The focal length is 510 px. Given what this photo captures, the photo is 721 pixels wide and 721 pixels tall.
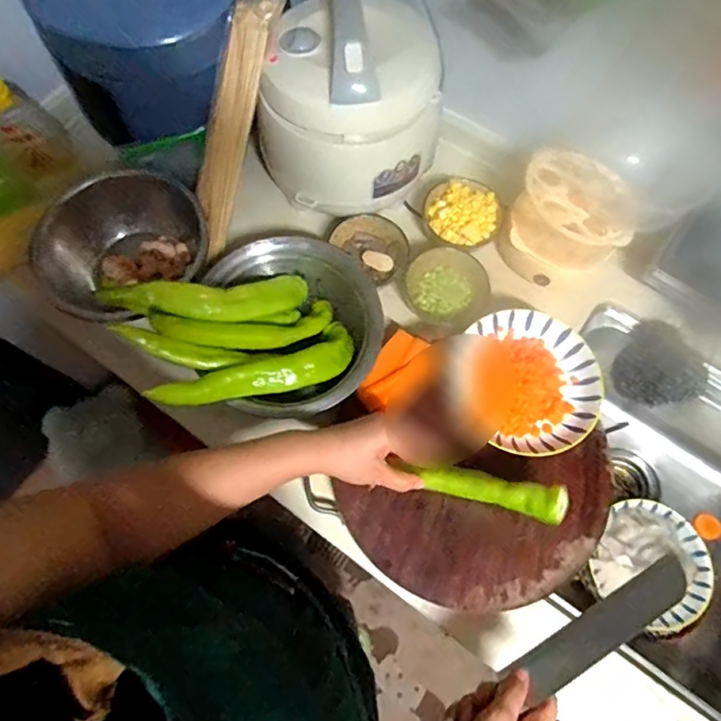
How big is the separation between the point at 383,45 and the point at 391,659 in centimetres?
132.0

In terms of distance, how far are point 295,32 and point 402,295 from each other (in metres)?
0.332

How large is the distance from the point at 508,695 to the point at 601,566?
0.374 m

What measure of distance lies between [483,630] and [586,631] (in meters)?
0.134

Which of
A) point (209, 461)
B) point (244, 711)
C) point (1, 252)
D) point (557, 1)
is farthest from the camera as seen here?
point (1, 252)

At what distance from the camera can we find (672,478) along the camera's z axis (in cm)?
85.4

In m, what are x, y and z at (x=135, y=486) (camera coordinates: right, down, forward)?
(-0.177, 0.099, 0.398)

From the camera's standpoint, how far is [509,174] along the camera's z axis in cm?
70.9

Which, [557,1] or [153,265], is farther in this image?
[153,265]

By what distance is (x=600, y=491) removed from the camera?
23.06 inches

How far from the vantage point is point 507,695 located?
1.475 feet

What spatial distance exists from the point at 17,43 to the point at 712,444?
131.5 cm

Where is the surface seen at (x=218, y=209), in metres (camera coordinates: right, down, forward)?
(-0.191, -0.202, 0.676)

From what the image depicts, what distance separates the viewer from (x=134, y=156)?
678 millimetres

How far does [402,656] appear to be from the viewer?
4.309ft

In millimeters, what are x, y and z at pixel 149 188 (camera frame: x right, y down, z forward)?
(-290, -235, 691)

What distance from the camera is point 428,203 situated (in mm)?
707

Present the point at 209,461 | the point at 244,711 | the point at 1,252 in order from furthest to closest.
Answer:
the point at 1,252 → the point at 209,461 → the point at 244,711

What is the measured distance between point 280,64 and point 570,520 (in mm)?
604

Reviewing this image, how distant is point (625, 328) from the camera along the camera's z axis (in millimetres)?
711

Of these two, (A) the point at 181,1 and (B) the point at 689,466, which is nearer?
(A) the point at 181,1

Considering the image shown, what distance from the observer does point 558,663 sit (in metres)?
0.480
